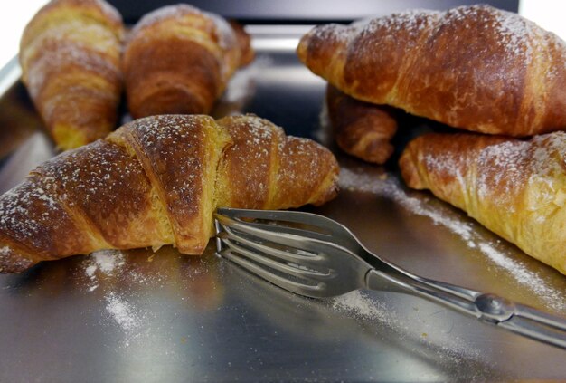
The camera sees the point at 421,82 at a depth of 15.6 inches.
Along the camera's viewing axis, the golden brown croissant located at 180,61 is 18.8 inches out.
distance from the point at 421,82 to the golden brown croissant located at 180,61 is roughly 6.1 inches
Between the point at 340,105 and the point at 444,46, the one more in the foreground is the point at 444,46.
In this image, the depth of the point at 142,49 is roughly 19.1 inches.
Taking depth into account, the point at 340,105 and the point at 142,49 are 5.1 inches apart.
